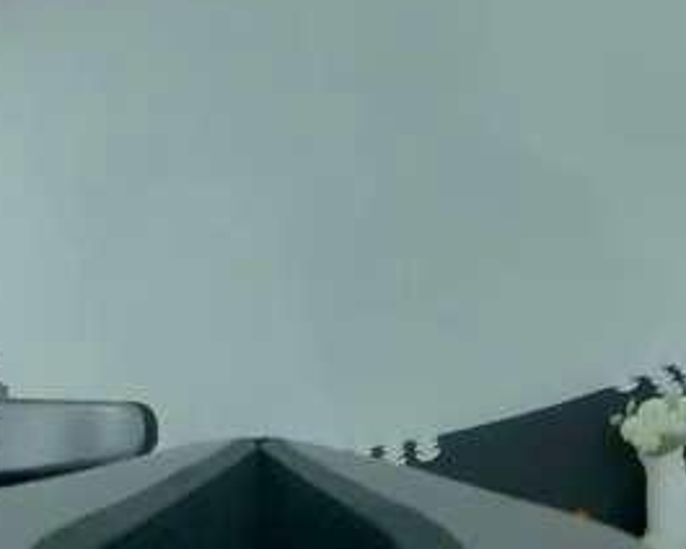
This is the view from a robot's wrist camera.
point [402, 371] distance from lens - 76 centimetres
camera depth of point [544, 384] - 73 centimetres
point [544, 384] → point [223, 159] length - 77 centimetres
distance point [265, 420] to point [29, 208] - 83 centimetres
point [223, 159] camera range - 75 centimetres
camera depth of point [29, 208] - 83 centimetres
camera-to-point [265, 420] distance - 82 centimetres
